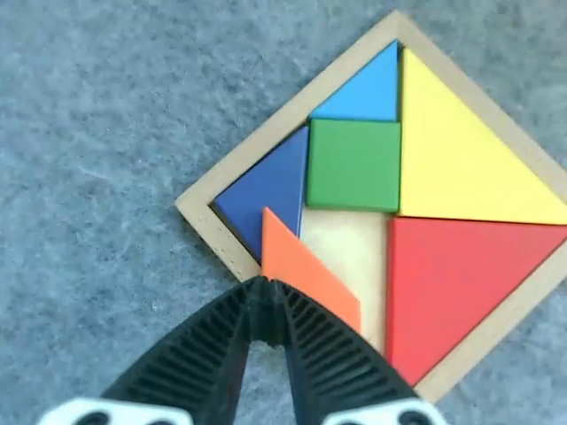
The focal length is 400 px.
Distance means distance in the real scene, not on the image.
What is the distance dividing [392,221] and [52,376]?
0.14 metres

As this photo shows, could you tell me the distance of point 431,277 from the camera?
150mm

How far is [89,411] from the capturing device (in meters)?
0.07

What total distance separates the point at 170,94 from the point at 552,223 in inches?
6.32

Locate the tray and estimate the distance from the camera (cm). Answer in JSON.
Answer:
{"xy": [197, 208], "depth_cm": 15.4}

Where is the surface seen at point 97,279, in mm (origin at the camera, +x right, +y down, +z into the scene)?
(-78, 26, 159)

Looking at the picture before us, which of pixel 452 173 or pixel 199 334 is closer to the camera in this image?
pixel 199 334

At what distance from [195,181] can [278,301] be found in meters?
0.07

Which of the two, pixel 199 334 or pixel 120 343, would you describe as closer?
pixel 199 334

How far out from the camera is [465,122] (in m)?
0.16

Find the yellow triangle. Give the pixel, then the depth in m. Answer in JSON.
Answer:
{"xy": [461, 150], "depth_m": 0.156}

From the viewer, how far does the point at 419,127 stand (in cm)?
15.7

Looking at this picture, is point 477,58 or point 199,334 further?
point 477,58

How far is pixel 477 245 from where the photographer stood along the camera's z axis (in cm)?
15.1

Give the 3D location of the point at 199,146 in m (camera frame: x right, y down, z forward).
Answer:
(-0.039, -0.028, 0.166)

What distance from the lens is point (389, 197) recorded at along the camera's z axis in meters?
0.15

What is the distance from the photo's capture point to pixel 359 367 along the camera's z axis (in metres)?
0.09

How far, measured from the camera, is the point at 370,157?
156mm

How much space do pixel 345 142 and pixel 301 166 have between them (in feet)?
0.07
